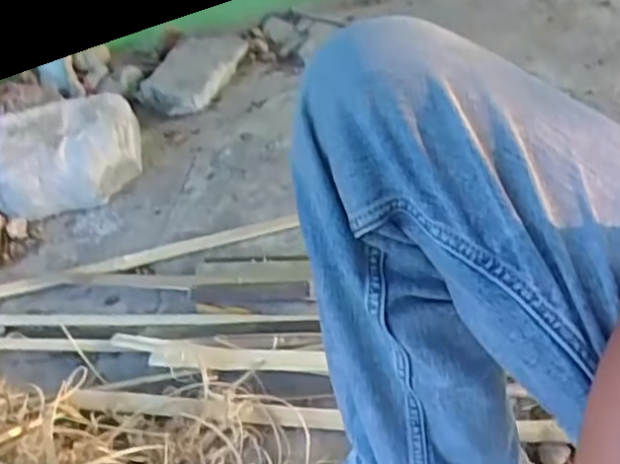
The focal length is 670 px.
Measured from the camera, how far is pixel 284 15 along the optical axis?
5.696ft

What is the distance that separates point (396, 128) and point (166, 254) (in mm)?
714

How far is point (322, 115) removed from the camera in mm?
412

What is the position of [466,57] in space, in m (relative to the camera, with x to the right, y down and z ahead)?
(0.090, -0.101, 0.388)

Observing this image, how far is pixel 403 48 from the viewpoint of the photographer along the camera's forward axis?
1.325 ft

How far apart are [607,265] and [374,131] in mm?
146

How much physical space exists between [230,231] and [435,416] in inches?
24.41

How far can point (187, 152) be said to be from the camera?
4.146 feet

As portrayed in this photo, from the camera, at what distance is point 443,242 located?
37.6 cm

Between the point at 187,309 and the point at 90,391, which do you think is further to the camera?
the point at 187,309

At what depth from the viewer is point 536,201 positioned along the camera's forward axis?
0.36 meters

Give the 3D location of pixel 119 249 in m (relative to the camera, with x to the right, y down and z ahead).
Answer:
(-0.297, 0.027, 1.055)

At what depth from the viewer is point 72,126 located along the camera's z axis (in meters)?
1.18

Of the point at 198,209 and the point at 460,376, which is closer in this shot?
the point at 460,376

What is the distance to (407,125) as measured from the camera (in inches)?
14.72

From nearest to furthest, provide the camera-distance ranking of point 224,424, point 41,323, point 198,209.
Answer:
point 224,424 < point 41,323 < point 198,209

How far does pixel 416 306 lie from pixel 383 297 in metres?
0.03

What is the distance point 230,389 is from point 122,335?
0.594 feet

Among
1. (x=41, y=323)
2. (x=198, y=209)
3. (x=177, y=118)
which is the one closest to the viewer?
(x=41, y=323)

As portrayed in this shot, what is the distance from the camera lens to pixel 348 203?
0.40 metres

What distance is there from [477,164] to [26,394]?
697mm

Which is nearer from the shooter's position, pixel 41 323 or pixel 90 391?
pixel 90 391

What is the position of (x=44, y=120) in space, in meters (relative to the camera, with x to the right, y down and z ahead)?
(-0.463, -0.194, 1.184)
